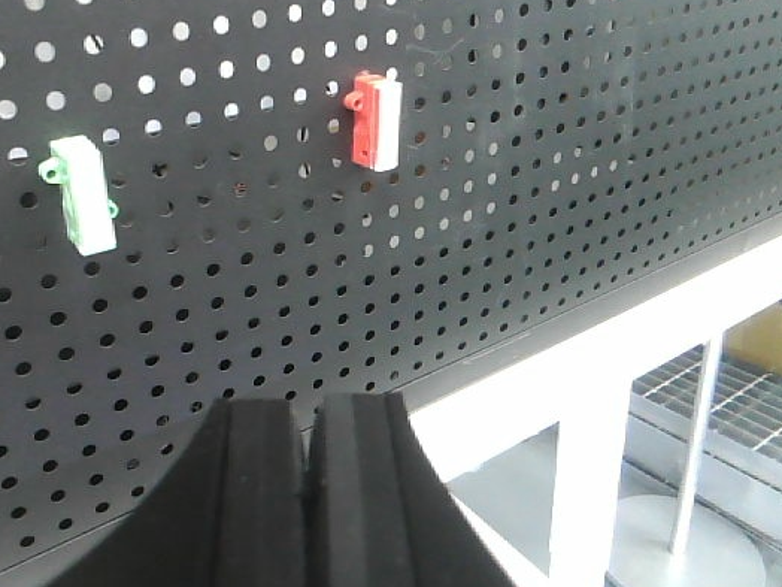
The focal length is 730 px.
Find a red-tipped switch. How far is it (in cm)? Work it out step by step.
Pixel: (375, 121)
Opposite edges: (368, 167), (374, 73)
Apparent size = sqrt((374 - 368)^2 + (167 - 73)^2) = 94 px
True size ≈ 3.9 cm
Depth = focal length * true size / apparent size = 730 * 3.9 / 94 = 30.3 cm
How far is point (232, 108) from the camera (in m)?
0.293
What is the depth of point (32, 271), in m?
0.269
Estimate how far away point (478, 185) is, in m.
0.377
